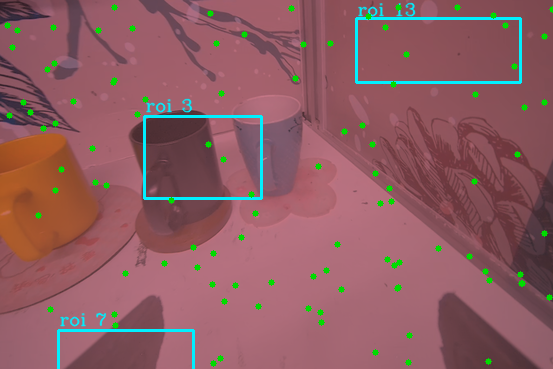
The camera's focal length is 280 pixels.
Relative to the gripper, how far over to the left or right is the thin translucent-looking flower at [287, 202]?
14 mm to the left.
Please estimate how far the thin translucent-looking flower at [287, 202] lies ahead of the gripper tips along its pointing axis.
About 221 mm, forward only.
